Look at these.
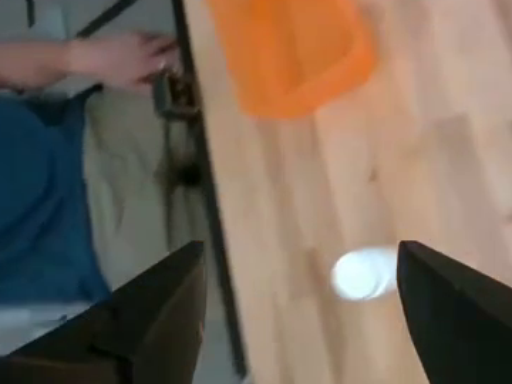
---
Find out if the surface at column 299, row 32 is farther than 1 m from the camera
no
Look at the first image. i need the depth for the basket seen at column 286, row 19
0.489 m
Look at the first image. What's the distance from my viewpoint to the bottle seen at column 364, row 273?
0.349 m
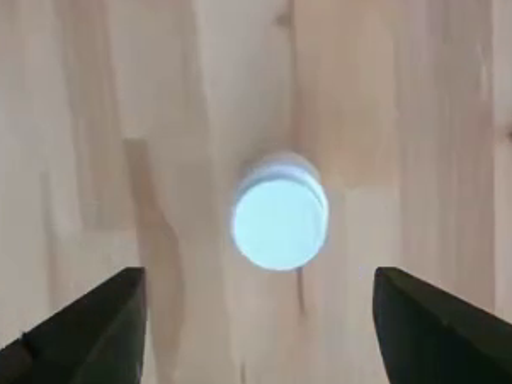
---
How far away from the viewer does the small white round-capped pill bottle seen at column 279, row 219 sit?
0.213 m
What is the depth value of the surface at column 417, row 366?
0.088 m
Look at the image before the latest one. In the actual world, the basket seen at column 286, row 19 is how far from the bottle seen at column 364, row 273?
0.287 m
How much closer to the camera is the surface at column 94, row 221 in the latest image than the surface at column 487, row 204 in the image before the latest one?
0.070 m
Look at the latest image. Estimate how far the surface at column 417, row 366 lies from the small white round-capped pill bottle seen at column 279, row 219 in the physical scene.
0.127 m
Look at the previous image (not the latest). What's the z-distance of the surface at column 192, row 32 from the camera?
0.566 m
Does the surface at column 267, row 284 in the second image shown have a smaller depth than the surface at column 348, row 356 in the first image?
yes
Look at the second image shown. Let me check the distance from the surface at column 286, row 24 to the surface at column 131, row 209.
0.125 m
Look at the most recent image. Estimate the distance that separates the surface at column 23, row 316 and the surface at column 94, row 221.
0.074 m
